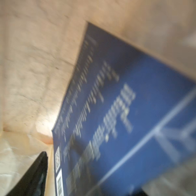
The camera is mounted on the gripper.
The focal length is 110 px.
Operator: Depth order question: does pixel (113, 174) come after pixel (54, 166) going away from the camera?
Robot: No.
Operator: From the camera's point of view, is pixel (36, 175) more than 4 inches away?
Robot: No.
Operator: Quick check: how far is pixel (33, 172) from pixel (54, 166) (inches)?
Robot: 4.3 inches.
Operator: How far off is pixel (36, 175) from pixel (113, 174) (inches)?
Robot: 1.9 inches.
